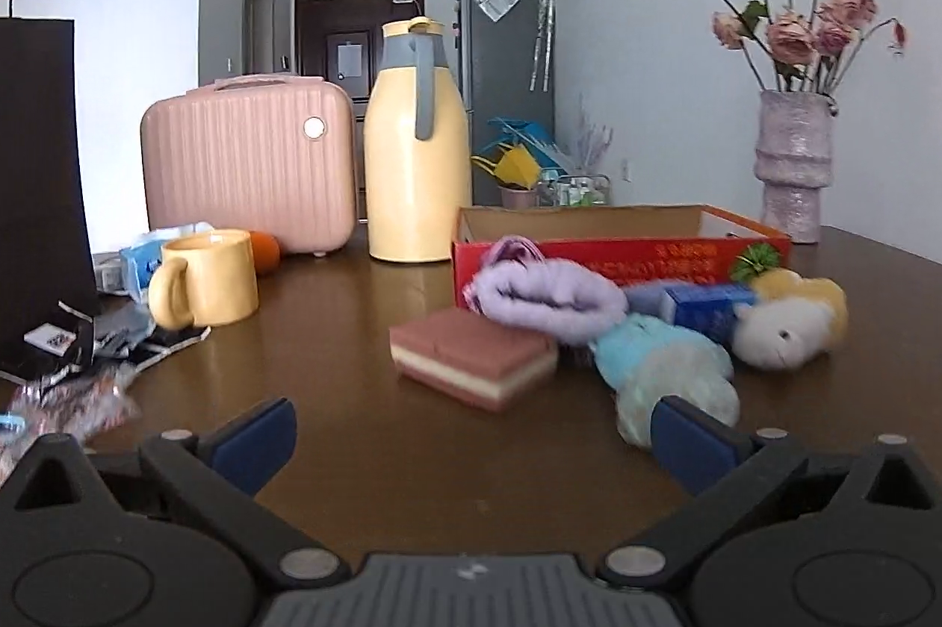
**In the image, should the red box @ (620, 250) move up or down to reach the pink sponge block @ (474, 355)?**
down

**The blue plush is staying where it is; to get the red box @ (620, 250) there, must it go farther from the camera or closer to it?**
closer

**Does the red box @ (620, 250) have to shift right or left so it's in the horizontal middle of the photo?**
left

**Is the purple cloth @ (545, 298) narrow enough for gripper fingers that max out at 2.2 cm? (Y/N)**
N

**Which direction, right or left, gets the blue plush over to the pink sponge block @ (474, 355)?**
left

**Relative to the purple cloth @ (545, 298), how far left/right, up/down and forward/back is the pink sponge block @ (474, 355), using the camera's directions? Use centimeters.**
left by 4.7 cm, down by 3.4 cm, back by 2.2 cm

